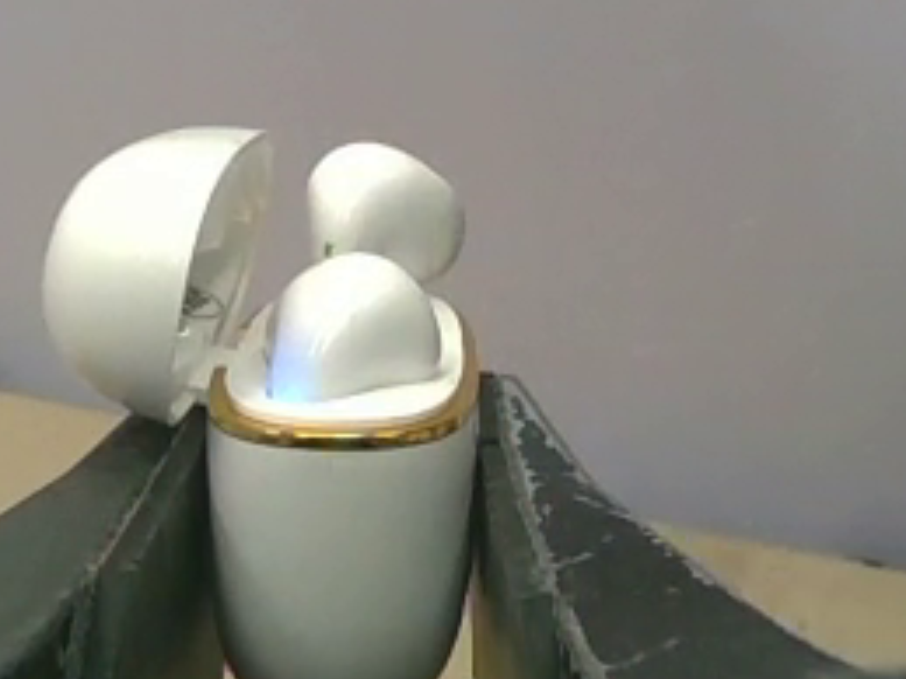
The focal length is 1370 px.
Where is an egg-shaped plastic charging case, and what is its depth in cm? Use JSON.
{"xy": [341, 495], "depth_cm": 10.5}
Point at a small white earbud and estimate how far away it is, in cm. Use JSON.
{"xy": [386, 204], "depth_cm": 14.7}
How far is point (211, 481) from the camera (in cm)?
11.5
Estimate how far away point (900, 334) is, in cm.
75.4
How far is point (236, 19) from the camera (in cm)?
84.1
